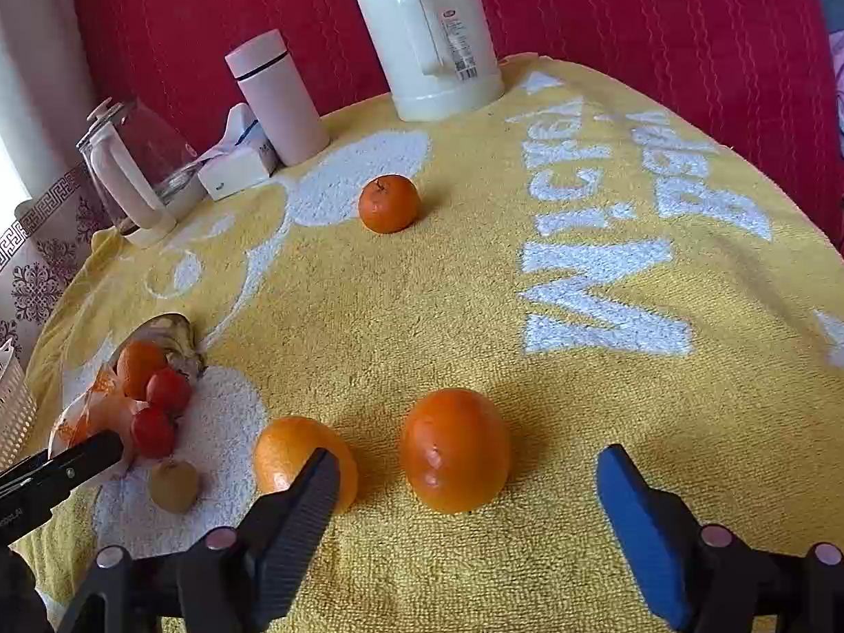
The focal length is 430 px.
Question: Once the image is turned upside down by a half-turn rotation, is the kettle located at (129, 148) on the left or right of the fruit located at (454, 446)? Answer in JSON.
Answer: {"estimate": "right"}

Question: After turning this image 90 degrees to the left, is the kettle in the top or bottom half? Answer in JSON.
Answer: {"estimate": "bottom"}

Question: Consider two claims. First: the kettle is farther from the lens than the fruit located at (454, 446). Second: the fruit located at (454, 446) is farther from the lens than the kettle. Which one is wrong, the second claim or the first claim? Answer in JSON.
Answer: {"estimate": "the second claim"}

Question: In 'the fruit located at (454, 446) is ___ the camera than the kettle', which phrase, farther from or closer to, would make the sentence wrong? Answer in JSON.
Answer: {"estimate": "farther from"}

